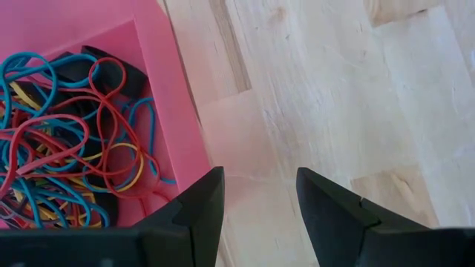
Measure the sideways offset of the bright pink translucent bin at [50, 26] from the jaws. left: 16.6 cm
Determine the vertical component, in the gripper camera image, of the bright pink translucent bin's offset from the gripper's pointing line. up: 7.3 cm
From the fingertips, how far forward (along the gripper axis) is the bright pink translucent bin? approx. 11.6 cm
